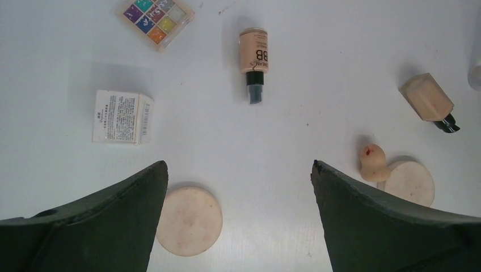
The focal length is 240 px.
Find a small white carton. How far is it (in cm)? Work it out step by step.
Location: (122, 117)
Edges: (120, 142), (125, 92)
Size in pixels = √((125 - 120)² + (142 - 92)²) = 50 px
Real size ≈ 5.4 cm
Depth = focal length × real size / size in pixels = 240 × 5.4 / 50 = 25.9 cm
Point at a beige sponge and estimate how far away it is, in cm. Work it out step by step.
Location: (371, 163)
Edges: (365, 145), (380, 181)
Size in pixels = √((380 - 365)² + (181 - 145)²) = 39 px
Real size ≈ 5.3 cm
Depth = focal length × real size / size in pixels = 240 × 5.3 / 39 = 32.6 cm
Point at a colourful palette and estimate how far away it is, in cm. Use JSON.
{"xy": [155, 17], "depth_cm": 31.3}
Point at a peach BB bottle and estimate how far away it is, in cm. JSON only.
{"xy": [254, 56], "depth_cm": 30.2}
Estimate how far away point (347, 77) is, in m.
0.357
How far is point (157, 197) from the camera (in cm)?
13.0
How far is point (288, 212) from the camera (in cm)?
34.9
